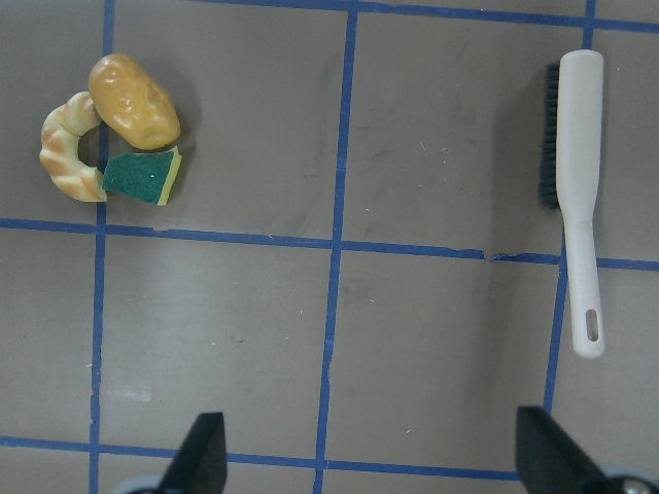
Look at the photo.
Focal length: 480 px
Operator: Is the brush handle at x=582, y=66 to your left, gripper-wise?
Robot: no
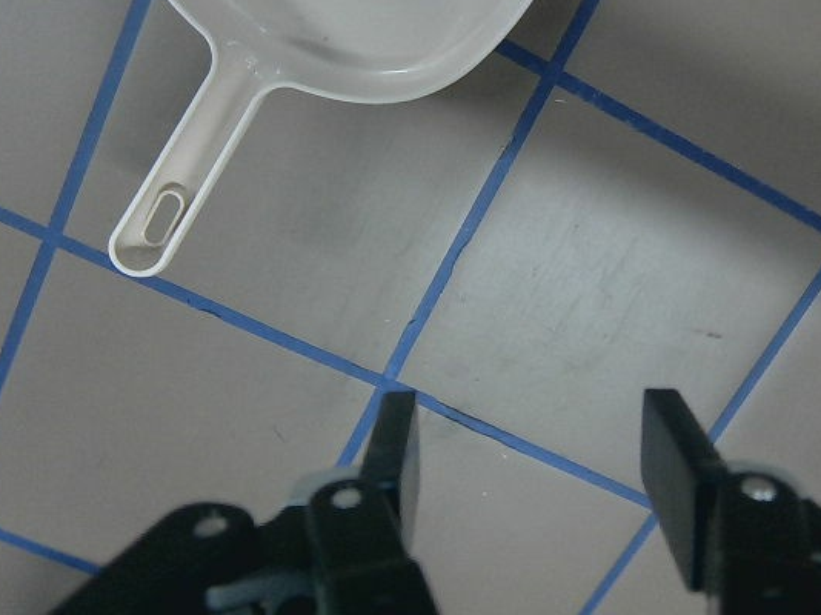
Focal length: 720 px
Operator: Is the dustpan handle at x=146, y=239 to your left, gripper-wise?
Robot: yes
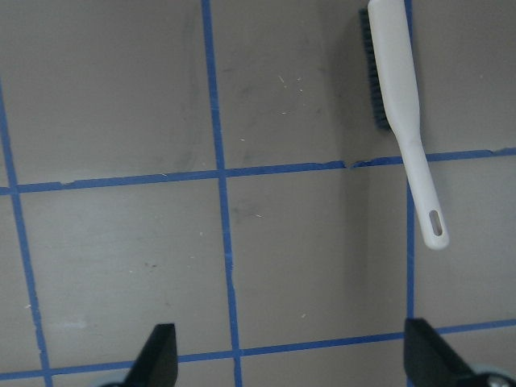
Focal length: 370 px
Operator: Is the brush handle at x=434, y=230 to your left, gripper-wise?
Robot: no
